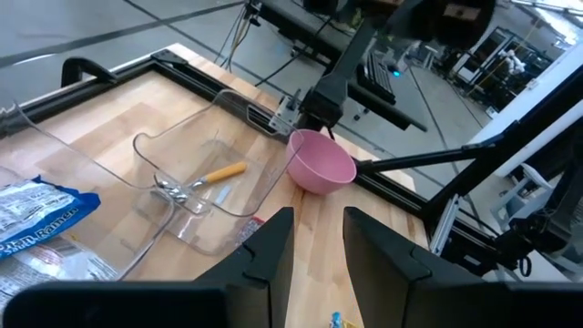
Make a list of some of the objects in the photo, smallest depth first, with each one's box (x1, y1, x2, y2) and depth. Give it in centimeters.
- blue ramen packet: [0, 176, 100, 259]; 27.4 cm
- clear plastic bin: [0, 95, 174, 279]; 37.9 cm
- utensil with yellow handle: [188, 161, 247, 190]; 52.6 cm
- clear plastic bin: [134, 91, 294, 254]; 62.7 cm

